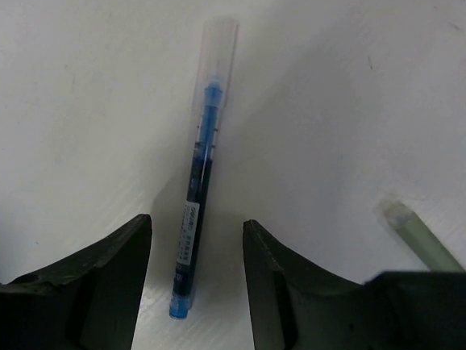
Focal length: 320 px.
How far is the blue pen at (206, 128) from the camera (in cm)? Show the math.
True size ~ 14.5 cm
Opposite edges: (179, 319), (222, 17)
Apparent size = sqrt((222 - 179)**2 + (319 - 17)**2) = 305 px
Depth = focal length * true size / apparent size = 320 * 14.5 / 305 = 15.2 cm
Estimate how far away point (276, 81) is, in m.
0.15
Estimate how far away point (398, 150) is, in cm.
14.4
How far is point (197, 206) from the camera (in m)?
0.15
